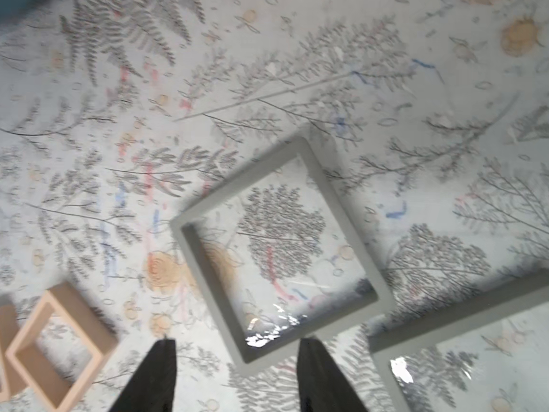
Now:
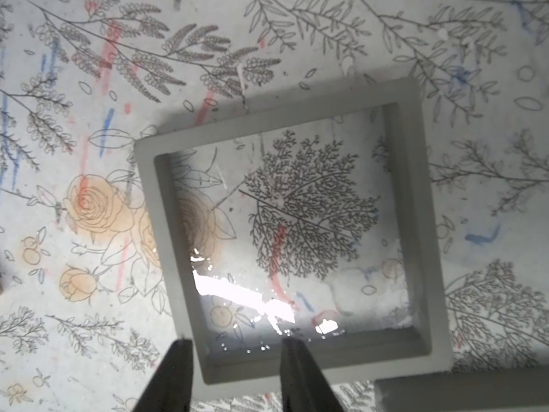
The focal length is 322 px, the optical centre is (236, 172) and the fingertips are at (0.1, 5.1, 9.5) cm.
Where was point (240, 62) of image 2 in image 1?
[216, 159]
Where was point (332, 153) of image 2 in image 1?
[283, 191]
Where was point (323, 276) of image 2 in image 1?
[305, 272]
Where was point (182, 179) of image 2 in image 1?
[203, 237]
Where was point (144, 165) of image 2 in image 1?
[177, 235]
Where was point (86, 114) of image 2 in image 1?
[144, 217]
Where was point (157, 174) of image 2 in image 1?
[186, 237]
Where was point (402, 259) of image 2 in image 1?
[349, 244]
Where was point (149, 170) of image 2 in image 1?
[180, 236]
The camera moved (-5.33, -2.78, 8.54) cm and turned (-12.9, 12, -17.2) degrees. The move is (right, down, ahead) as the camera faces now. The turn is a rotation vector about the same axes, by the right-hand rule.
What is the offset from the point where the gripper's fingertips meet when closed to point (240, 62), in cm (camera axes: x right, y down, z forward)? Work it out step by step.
Match in image 1: (216, 159)
Lens distortion: small
Without the rotation = (216, 159) rotated by (12.9, -12, 17.2) degrees = (162, 67)
Parallax in x = 162 - 240 = -78 px
Pixels from centre = 162 - 236 = -74 px
Depth = (focal length * move right - pixels from centre * move ahead) / parallax = (322 * (-5.33) - (-74) * 8.54) / (-78) = (-1716.26 - (-631.96)) / (-78) = -1084.3 / (-78) = 13.9 cm
Right of the camera ≈ 0.2 cm
Down from the camera ≈ -4.5 cm
Offset = (right, down, depth) - fingertips = (0.2, -4.5, 13.9) - (0.1, 5.1, 9.5) = (0.1, -9.6, 4.4) cm
Would closing now pinch that exact spot? no
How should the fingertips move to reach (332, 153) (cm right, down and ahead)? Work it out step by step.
Match in image 1: (283, 191)
Lens distortion: small
Without the rotation = (283, 191) rotated by (12.9, -12, 17.2) degrees = (219, 122)
Parallax in x = 219 - 332 = -113 px
Pixels from centre = 219 - 236 = -17 px
Depth = (focal length * move right - pixels from centre * move ahead) / parallax = (322 * (-5.33) - (-17) * 8.54) / (-113) = (-1716.26 - (-145.18)) / (-113) = -1571.08 / (-113) = 13.9 cm
Right of the camera = (x - centre x) * depth / focal length = (332 - 236) * 13.9 / 322 = 4.1 cm
Down from the camera = (y - centre y) * depth / focal length = (153 - 172) * 13.9 / 322 = -0.8 cm
Offset = (right, down, depth) - fingertips = (4.1, -0.8, 13.9) - (0.1, 5.1, 9.5) = (4.0, -5.9, 4.4) cm
Would closing now pinch that exact spot? no
